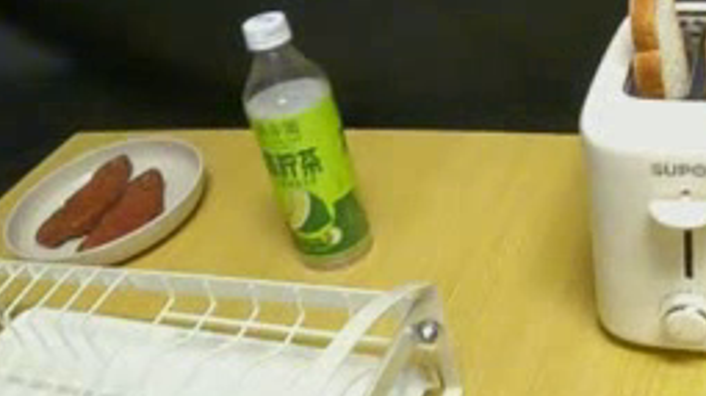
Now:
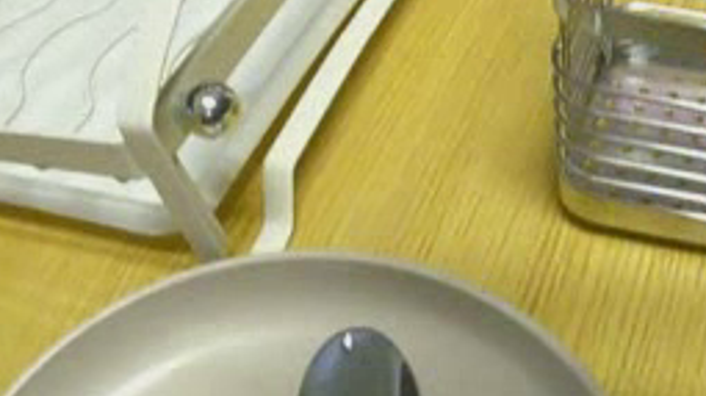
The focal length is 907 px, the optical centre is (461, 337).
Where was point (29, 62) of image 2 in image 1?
out of view
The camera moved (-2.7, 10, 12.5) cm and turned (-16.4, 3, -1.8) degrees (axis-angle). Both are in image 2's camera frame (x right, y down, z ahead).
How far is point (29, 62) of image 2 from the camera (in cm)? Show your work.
Same point in image 1: out of view, so can't triangulate
Estimated depth ≈ 36.9 cm
